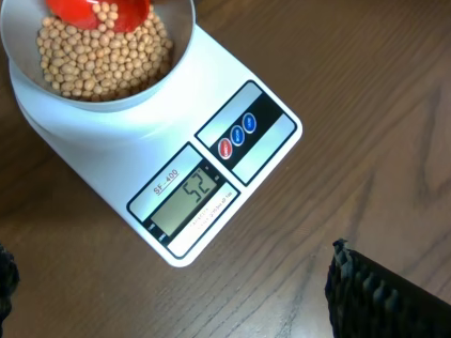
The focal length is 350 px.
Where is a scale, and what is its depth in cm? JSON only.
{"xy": [175, 156], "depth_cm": 25.8}
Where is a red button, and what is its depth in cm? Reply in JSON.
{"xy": [226, 144], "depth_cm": 26.6}
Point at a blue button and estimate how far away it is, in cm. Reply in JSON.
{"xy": [249, 119], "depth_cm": 27.3}
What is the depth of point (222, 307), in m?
0.252
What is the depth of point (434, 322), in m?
0.063
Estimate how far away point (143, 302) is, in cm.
24.9
